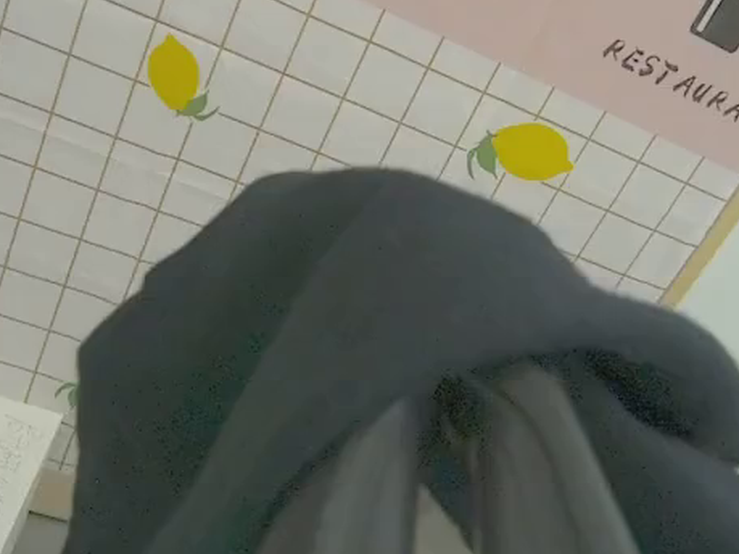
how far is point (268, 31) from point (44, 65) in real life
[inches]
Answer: 6.6 inches
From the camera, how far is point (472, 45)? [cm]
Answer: 58.5 centimeters
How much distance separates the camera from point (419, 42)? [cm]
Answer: 58.2 centimeters
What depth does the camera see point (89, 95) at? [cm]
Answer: 59.5 centimeters
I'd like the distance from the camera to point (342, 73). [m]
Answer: 0.593 meters
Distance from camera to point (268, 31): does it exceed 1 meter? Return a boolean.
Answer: false
